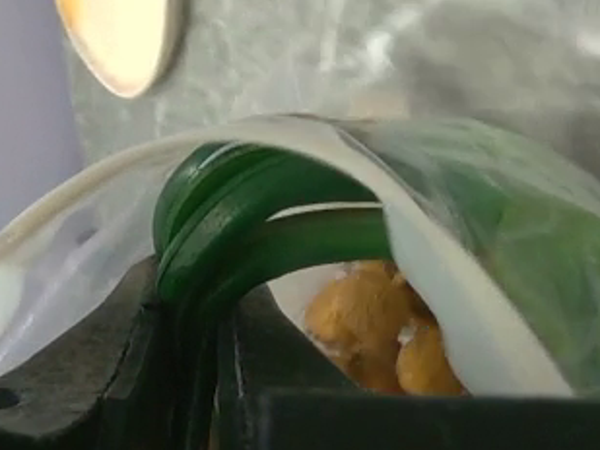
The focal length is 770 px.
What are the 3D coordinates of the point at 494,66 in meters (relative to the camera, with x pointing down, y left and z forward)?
(-0.050, -0.060, 0.242)

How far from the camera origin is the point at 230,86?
1.275ft

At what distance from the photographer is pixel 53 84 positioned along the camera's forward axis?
2.111 ft

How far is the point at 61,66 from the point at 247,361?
0.606 meters

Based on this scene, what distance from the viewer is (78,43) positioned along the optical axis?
52.8 cm

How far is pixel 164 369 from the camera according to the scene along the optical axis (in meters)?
0.086

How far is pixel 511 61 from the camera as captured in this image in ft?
0.773

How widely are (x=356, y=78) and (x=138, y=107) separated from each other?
243 mm

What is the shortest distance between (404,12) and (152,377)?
0.211m

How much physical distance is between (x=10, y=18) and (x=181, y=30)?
262mm

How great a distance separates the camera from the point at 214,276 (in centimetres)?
11.7

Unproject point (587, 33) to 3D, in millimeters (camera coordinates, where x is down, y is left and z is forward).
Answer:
(-52, -78, 212)

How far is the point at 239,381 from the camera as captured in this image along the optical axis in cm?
8.3

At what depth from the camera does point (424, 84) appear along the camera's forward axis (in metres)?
0.271

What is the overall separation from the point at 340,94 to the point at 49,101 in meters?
0.414

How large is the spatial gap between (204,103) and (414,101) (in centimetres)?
17.1

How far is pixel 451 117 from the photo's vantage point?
0.263 meters

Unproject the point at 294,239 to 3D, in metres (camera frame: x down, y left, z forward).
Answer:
(0.002, 0.001, 0.114)
